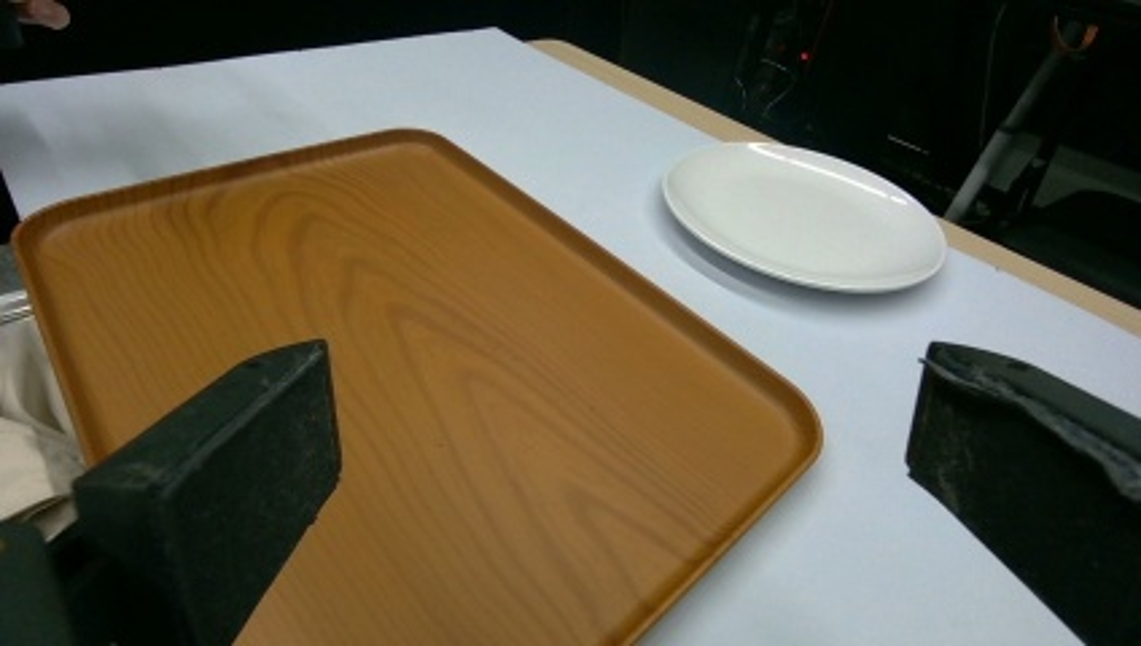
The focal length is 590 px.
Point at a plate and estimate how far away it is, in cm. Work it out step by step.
Location: (787, 208)
Edge pixels: (665, 177), (942, 256)
Size in pixels = √((942 - 665)² + (256 - 177)²) = 288 px
True size ≈ 19.7 cm
Depth = focal length × true size / size in pixels = 590 × 19.7 / 288 = 40.4 cm
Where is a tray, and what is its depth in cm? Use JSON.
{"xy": [577, 440], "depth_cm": 26.3}
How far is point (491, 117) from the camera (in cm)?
52.2
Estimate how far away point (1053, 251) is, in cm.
88.2
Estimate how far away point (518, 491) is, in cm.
24.0
